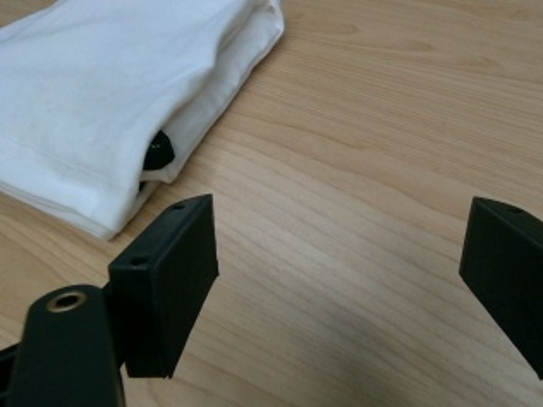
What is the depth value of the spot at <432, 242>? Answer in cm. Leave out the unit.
14.3

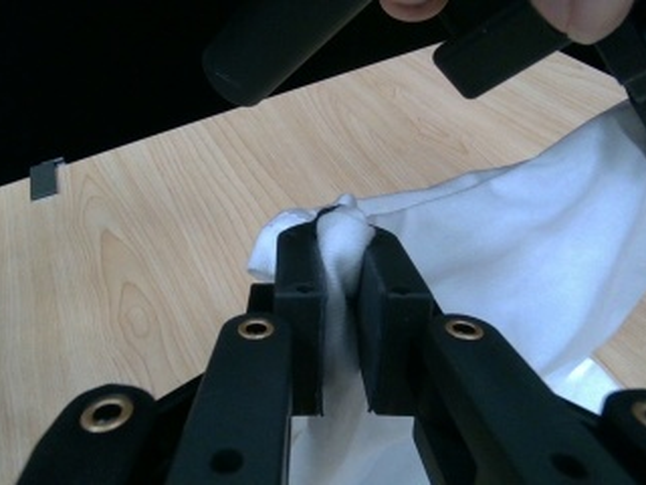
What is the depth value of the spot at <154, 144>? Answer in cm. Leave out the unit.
38.1

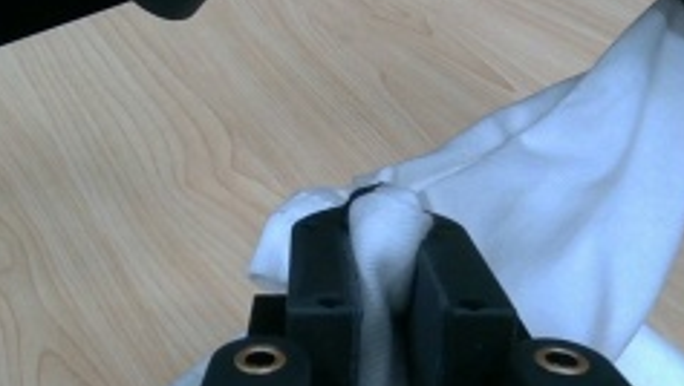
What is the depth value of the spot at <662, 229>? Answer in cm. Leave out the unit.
11.9

